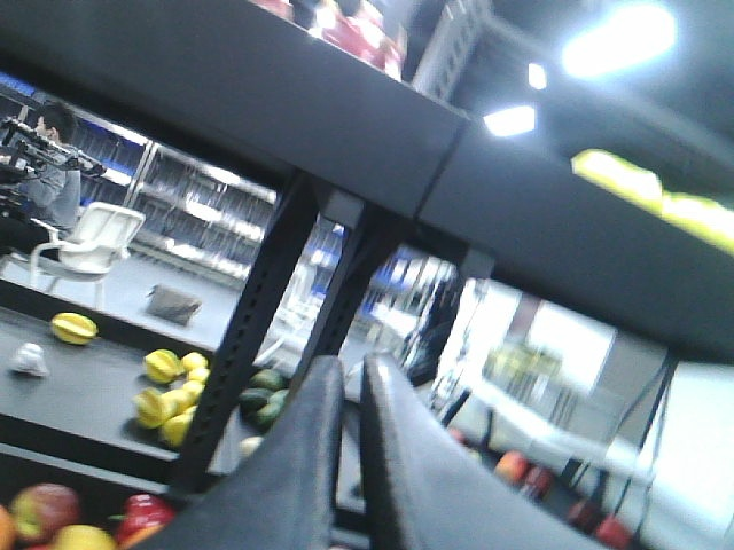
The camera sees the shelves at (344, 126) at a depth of 0.488 m.
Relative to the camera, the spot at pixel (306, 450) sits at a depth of 0.090 m.
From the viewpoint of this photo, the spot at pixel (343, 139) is 0.491 m away.
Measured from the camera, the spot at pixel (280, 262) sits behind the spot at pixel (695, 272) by 0.239 m.
